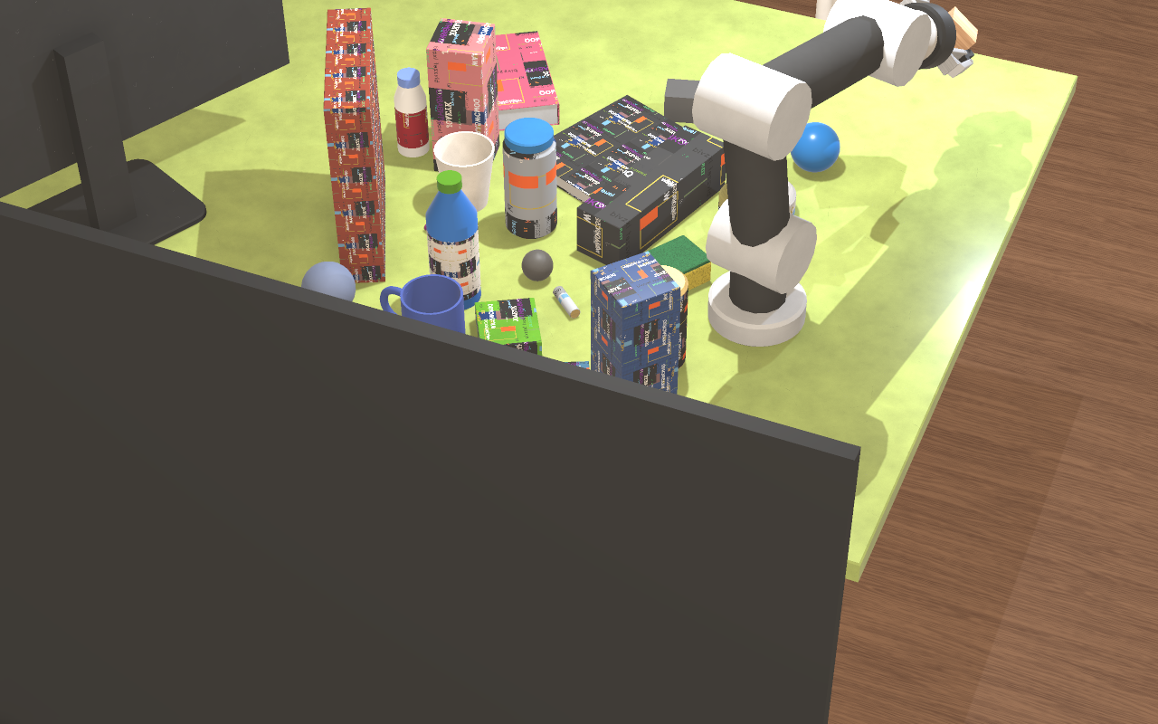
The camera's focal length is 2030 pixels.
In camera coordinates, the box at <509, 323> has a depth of 8.0 feet.
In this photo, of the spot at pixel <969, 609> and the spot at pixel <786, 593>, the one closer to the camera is the spot at pixel <786, 593>.
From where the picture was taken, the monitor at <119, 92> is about 8.4 feet away.
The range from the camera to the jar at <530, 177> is 8.3 feet.
